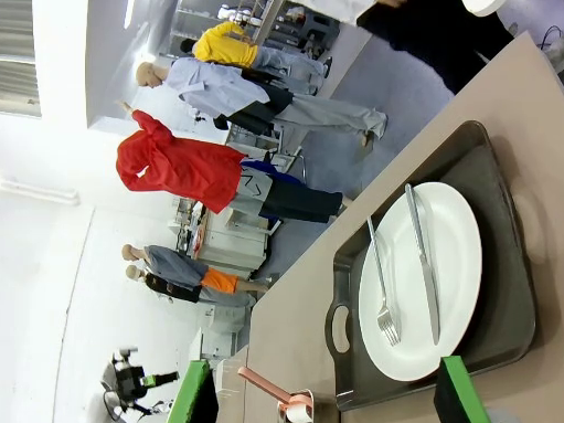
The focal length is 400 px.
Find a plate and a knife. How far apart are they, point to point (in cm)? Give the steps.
Plate: at (448, 223), depth ≈ 47.1 cm
Knife: at (432, 294), depth ≈ 47.2 cm
Offset in the image plane ≈ 8.8 cm
Depth offset = 47.2 - 47.1 = 0.1 cm
Straight-line distance = √(offset in the image plane² + depth offset²) = √(8.8² + 0.1²) = 8.8 cm
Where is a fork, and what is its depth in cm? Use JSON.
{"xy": [384, 321], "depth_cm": 54.6}
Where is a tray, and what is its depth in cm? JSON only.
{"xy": [498, 339], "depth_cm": 38.0}
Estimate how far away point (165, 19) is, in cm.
470.0
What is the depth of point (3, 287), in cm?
377.0
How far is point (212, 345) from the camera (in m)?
5.36
